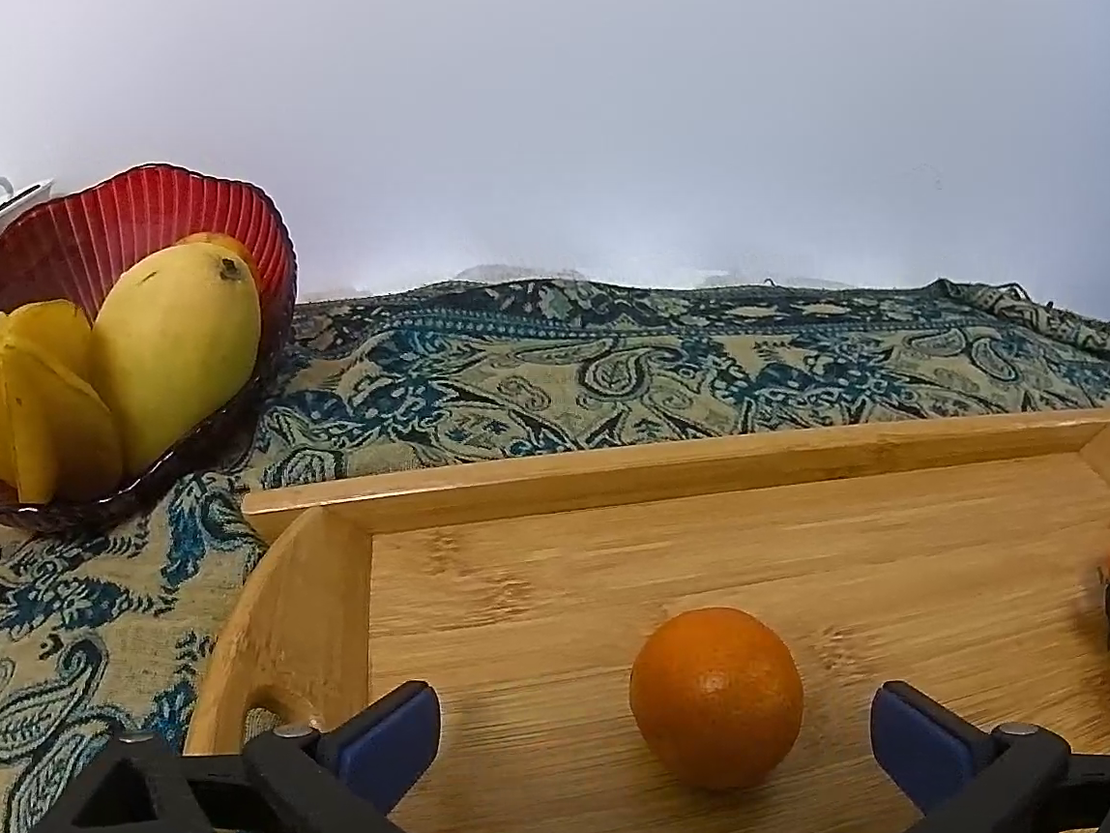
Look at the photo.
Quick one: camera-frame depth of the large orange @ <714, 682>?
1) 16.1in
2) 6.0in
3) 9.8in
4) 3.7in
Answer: 2
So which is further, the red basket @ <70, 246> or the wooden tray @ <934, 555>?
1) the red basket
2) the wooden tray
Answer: 1
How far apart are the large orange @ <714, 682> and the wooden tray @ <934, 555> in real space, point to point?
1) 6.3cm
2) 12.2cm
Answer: 2
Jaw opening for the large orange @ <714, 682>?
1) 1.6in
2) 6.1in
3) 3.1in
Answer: 1
